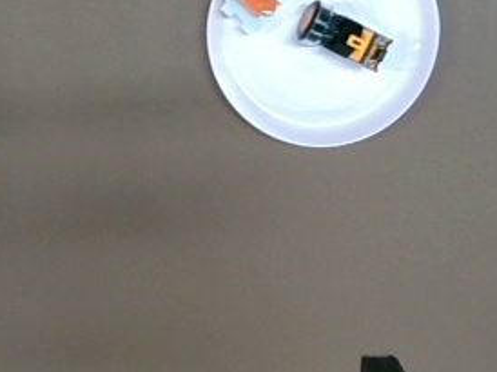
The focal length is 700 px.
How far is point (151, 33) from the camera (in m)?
0.59
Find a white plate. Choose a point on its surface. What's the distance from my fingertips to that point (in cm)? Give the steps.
Where the fingertips would meet: at (154, 371), depth ~ 16.4 cm
White plate: at (298, 93), depth ~ 58.6 cm
Ahead = object depth - fingertip depth = 58.6 - 16.4 = 42.2 cm
Right of the fingertips ~ 9.2 cm
Down from the fingertips ~ -7.8 cm
Total distance = sqrt(ahead**2 + right**2 + down**2) = sqrt(42.2**2 + 9.2**2 + (-7.8)**2) = 43.9 cm
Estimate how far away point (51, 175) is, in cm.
61.3
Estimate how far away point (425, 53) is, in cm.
56.7
